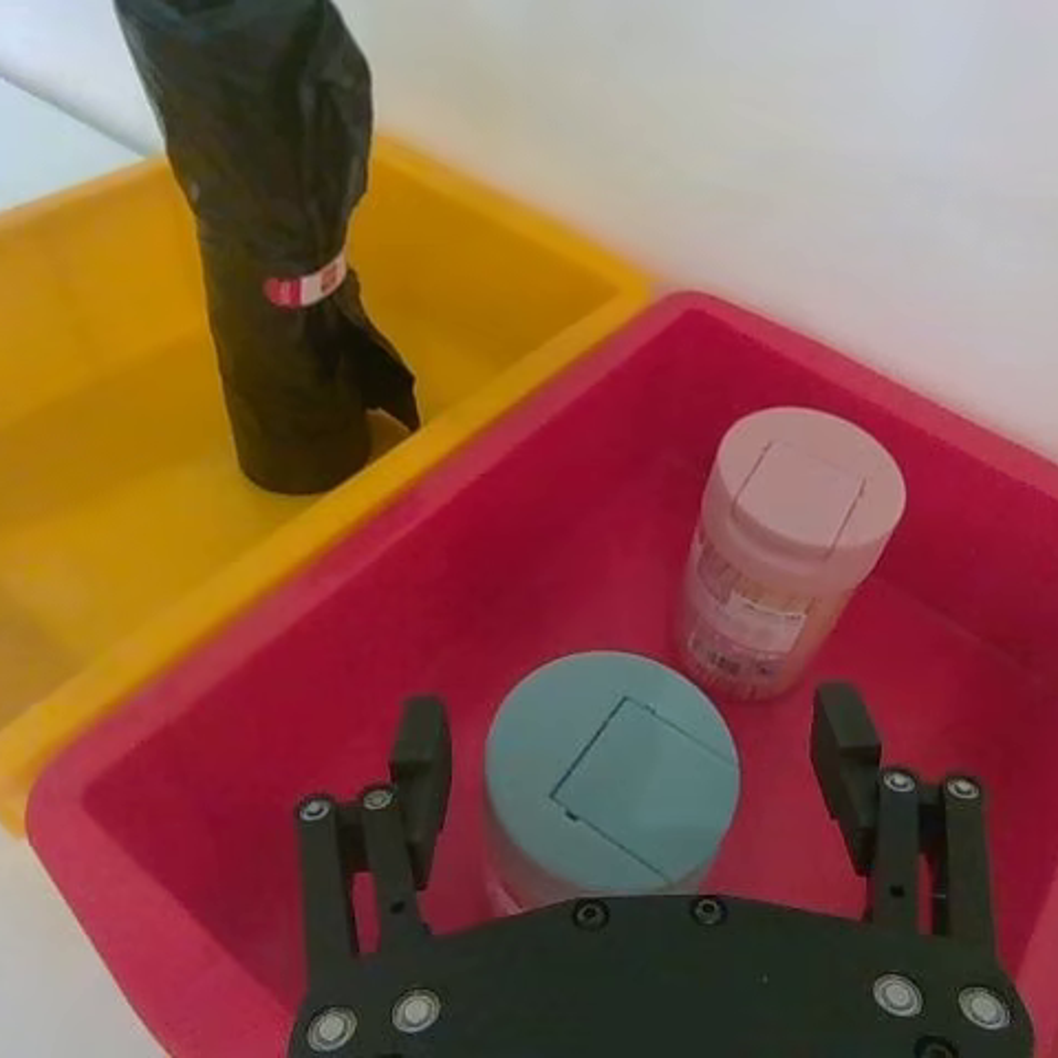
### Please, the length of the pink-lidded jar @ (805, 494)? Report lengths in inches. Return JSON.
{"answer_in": 3.5}

